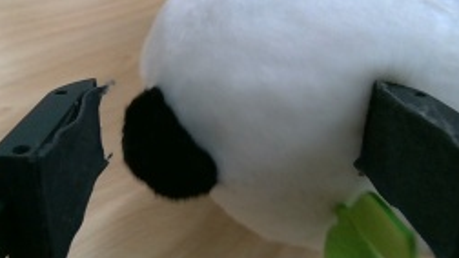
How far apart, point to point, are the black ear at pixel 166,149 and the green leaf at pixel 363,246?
7.1 centimeters
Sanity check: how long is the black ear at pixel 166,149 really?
4.0 centimeters
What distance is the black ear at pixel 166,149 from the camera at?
13.8 centimeters
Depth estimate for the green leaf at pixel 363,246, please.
12.6 centimeters
